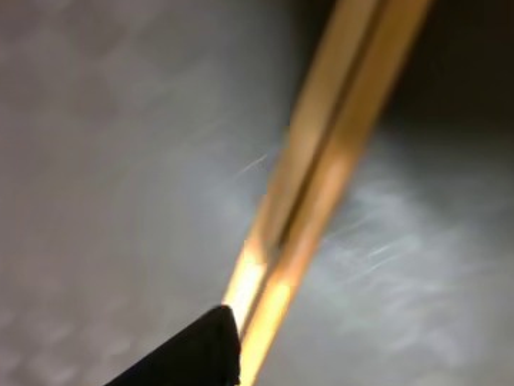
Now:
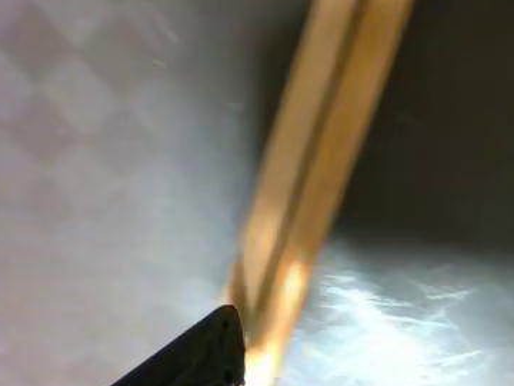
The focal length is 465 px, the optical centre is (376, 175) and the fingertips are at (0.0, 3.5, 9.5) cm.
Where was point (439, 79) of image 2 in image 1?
out of view
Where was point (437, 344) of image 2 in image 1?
[455, 252]
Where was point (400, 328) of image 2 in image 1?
[425, 234]
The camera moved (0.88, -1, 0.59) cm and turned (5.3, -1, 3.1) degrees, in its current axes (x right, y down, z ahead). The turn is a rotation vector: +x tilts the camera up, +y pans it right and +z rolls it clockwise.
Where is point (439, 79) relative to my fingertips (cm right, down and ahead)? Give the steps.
Match in image 1: out of view, so can't triangulate
Depth ≈ 8.7 cm
Right of the camera = (x − centre x) × depth ÷ focal length = (439 − 376) × 8.7 ÷ 465 = 1.2 cm
Down from the camera = (y − centre y) × depth ÷ focal length = (79 − 175) × 8.7 ÷ 465 = -1.8 cm
From the fingertips = (right, down, depth) − fingertips = (1.2, -1.8, 8.7) − (0.0, 3.5, 9.5) = (1.2, -5.3, -0.8) cm
Between the fingers? no
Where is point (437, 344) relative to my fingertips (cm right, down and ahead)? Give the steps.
Match in image 1: (455, 252)
Lens distortion: small
Without the rotation = (455, 252) rotated by (-5.3, 1, -3.1) degrees = (470, 293)
Shift in y = 293 − 344 = -51 px
Pixels from centre = 293 − 175 = 118 px
Depth = (focal length × move down − pixels from centre × move ahead) ÷ shift = (465 × (-1) − 118 × 0.59) ÷ (-51) = (-465 − 69.62) ÷ (-51) = -534.62 ÷ (-51) = 10.5 cm
Right of the camera = (x − centre x) × depth ÷ focal length = (437 − 376) × 10.5 ÷ 465 = 1.4 cm
Down from the camera = (y − centre y) × depth ÷ focal length = (344 − 175) × 10.5 ÷ 465 = 3.8 cm
From the fingertips = (right, down, depth) − fingertips = (1.4, 3.8, 10.5) − (0.0, 3.5, 9.5) = (1.4, 0.3, 1.0) cm
Between the fingers? maybe
